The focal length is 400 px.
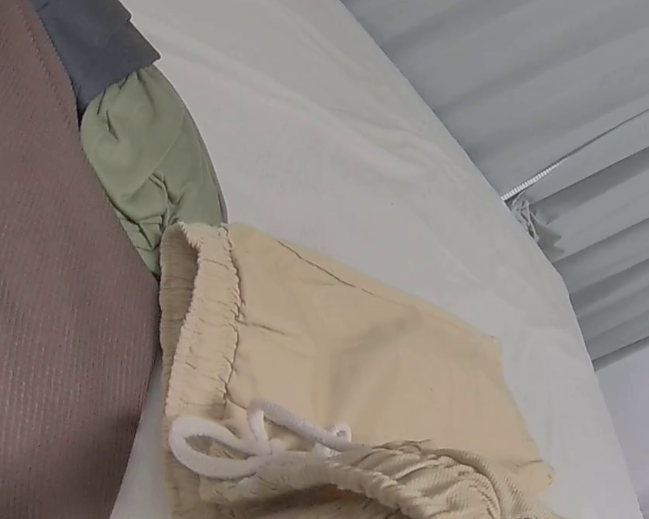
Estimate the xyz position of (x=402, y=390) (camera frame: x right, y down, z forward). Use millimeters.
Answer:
(60, 105, 309)

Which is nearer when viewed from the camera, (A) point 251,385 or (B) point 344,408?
(A) point 251,385

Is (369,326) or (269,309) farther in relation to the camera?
(369,326)

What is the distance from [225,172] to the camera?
1.107 ft

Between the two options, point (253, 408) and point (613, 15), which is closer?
point (253, 408)

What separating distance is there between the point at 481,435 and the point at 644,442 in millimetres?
2019

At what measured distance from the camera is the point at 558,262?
5.005 feet

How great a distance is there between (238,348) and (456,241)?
543mm

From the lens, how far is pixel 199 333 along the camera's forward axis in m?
0.20

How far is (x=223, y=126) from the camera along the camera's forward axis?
0.36 metres

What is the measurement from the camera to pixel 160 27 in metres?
0.36

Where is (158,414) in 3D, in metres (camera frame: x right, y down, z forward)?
(-0.090, 0.076, 0.204)

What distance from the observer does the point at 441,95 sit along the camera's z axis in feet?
3.78

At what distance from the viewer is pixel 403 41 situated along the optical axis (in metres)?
1.07

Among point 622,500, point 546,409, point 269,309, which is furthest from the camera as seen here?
point 622,500

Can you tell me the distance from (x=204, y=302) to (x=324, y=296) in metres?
0.11

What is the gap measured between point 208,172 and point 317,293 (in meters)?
0.11

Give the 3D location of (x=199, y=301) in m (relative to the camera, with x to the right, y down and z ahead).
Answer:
(-0.063, 0.019, 0.208)

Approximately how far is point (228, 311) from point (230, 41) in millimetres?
350

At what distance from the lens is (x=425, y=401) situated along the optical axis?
32.5 cm

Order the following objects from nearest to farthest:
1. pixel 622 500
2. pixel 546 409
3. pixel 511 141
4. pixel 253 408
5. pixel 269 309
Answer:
pixel 253 408 < pixel 269 309 < pixel 546 409 < pixel 622 500 < pixel 511 141

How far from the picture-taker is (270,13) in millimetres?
573

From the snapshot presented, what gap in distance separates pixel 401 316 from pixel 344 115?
13.01 inches
